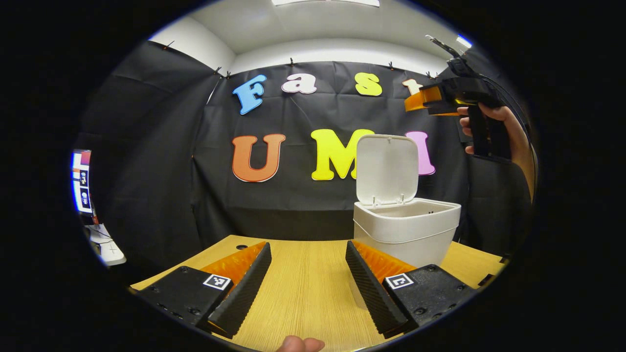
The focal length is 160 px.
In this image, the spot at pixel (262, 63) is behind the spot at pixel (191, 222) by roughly 22.7 cm.
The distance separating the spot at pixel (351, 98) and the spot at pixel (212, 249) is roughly 115.3 cm.
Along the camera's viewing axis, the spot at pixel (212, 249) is 48.6 cm out.
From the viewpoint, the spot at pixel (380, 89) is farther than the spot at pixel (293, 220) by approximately 10.9 cm.
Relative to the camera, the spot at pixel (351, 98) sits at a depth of 81.7 cm.
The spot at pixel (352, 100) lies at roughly 81.6 cm from the camera.
